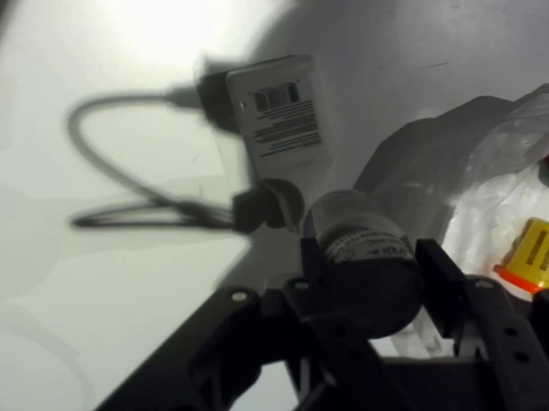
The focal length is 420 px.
Operator: Give me the depth of the spot at pixel (355, 150). Answer in cm.
Robot: roughly 31 cm
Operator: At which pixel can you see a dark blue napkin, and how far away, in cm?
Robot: I'd need a view that shows the dark blue napkin, and this one doesn't.
Operator: Camera-to-cap near (374, 296) range in cm?
Robot: roughly 16 cm
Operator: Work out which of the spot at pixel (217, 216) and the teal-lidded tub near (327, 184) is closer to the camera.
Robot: This image doesn't seem to have a teal-lidded tub in it.
